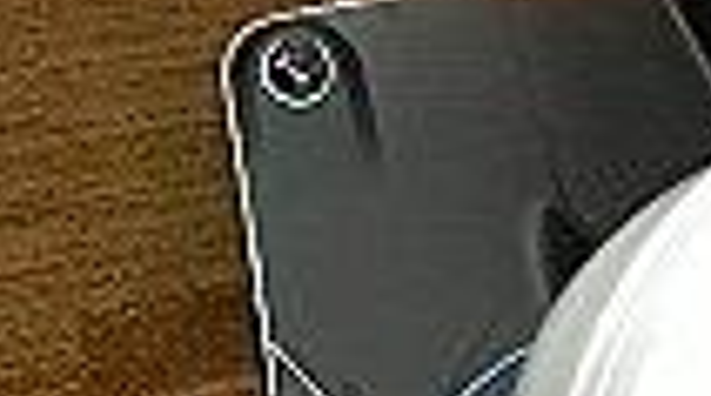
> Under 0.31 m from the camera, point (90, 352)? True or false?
False
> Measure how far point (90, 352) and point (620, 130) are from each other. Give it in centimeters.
Approximately 57.4 cm
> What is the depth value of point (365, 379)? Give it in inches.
Approximately 15.6 in
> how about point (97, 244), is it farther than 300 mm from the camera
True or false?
True
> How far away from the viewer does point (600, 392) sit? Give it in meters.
Approximately 0.115 m
